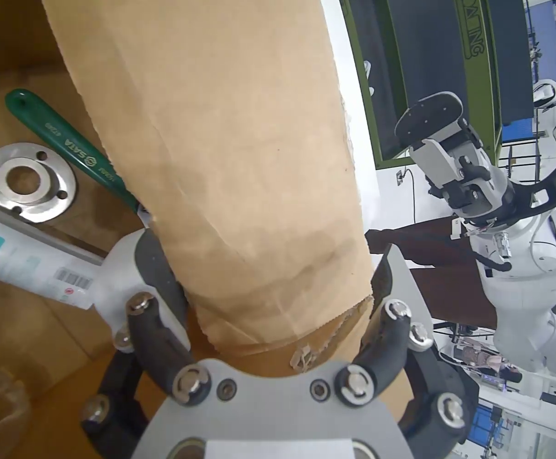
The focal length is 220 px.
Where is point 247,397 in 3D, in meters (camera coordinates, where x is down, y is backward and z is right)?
(0.044, -0.055, -0.008)

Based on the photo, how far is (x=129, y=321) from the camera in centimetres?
7.2

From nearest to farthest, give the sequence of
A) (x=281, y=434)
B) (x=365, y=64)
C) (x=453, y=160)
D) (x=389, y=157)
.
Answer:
1. (x=281, y=434)
2. (x=453, y=160)
3. (x=365, y=64)
4. (x=389, y=157)

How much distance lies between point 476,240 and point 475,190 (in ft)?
0.355

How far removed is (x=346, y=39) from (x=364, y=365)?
52.0 centimetres

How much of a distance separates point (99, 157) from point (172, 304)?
0.531 ft

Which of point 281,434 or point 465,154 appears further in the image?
point 465,154

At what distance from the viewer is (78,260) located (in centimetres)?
14.5

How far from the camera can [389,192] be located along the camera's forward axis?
1.961 meters

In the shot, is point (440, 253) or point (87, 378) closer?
point (87, 378)

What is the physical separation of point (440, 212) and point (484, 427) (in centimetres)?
315.6

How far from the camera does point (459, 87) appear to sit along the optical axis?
776 mm

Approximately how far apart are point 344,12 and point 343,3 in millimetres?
25

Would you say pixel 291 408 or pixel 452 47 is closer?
pixel 291 408

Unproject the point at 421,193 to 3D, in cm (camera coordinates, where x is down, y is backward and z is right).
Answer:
(-40.0, -243.2, 159.9)

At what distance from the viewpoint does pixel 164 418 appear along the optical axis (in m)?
0.051

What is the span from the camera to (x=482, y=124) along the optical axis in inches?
22.35

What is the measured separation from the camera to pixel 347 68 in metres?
0.396

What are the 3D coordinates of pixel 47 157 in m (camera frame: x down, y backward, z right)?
(-0.055, -0.153, -0.174)

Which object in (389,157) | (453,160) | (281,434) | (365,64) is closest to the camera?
(281,434)

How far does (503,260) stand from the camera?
0.262 metres

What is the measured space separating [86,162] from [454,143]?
0.347m

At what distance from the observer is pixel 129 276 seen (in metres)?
0.081
